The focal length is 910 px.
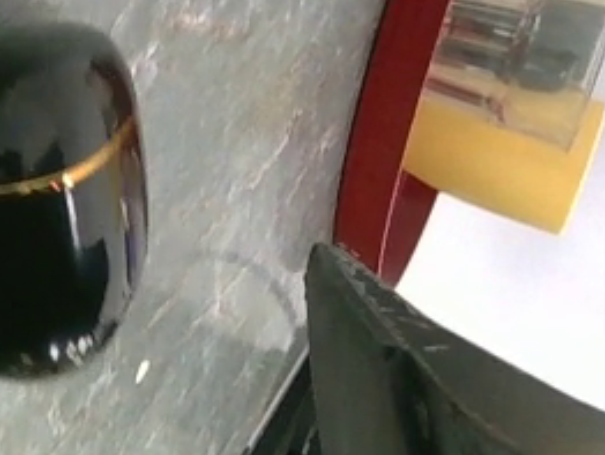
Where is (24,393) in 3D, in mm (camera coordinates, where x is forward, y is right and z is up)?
(182, -57, -34)

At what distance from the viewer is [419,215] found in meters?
0.638

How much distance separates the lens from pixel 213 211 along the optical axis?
0.264 m

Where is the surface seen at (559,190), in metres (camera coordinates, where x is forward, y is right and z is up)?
(0.514, 0.136, 0.021)

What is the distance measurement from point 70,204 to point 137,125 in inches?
0.96

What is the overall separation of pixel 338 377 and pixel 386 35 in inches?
11.89

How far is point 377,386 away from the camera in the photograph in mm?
104

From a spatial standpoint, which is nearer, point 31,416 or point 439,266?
point 31,416

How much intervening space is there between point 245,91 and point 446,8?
0.540 feet

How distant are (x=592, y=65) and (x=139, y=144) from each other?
15.61 inches

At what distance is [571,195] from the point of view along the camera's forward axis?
1.682 feet

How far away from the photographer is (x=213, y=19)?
213 millimetres

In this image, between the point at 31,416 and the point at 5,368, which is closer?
the point at 5,368

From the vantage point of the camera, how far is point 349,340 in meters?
0.118

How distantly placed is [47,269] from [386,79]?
1.027 ft

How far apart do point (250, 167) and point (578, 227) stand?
20.36 inches

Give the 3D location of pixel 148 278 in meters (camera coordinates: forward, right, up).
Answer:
(0.229, -0.039, -0.013)

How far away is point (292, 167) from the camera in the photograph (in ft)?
1.117

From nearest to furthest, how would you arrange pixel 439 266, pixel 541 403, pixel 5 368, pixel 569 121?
pixel 541 403, pixel 5 368, pixel 569 121, pixel 439 266

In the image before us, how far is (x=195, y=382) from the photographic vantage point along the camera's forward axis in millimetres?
309

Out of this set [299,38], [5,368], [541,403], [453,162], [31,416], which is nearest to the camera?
[541,403]

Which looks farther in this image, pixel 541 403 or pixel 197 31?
pixel 197 31

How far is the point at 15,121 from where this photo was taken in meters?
0.107
